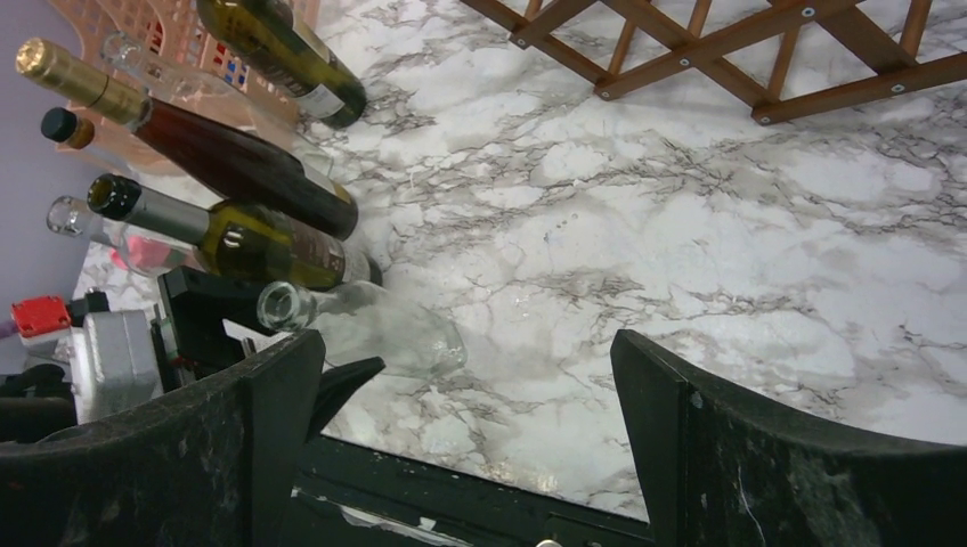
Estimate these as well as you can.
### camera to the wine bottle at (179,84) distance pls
Approx. 0.441 m.

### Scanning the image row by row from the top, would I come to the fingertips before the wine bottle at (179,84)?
No.

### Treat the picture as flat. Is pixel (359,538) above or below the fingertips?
Below.

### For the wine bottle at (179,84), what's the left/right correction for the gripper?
0.270 m to the left.

